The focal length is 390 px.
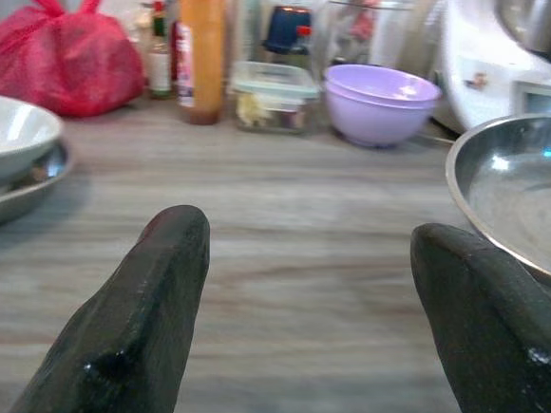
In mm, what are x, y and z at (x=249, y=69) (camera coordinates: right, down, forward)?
(-33, -179, 504)

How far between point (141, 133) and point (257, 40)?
1.067ft

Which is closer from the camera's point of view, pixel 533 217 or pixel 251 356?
pixel 251 356

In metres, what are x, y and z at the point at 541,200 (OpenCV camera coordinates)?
(0.165, -0.004, 0.233)

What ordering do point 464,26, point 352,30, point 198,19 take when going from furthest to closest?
point 352,30 → point 464,26 → point 198,19

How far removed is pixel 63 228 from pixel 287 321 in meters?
0.165

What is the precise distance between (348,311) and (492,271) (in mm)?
160

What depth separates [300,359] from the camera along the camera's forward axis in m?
0.190

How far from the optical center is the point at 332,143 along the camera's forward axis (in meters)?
0.465

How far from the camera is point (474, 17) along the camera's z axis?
503 millimetres

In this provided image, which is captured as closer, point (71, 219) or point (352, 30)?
point (71, 219)

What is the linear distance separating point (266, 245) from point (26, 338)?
0.145m

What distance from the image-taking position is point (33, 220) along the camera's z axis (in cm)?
26.4

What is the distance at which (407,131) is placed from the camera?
457mm

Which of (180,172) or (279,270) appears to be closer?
(279,270)

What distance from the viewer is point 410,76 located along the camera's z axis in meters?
0.501

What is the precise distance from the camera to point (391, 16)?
603 mm

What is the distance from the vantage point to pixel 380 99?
42.6 cm

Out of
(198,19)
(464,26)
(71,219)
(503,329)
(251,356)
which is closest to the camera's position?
(503,329)

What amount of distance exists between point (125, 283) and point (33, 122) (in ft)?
0.956

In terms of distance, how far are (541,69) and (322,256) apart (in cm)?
43.7

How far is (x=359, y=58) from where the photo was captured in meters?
0.636

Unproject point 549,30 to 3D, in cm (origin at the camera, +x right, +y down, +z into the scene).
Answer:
(34.5, -22.2, 47.5)
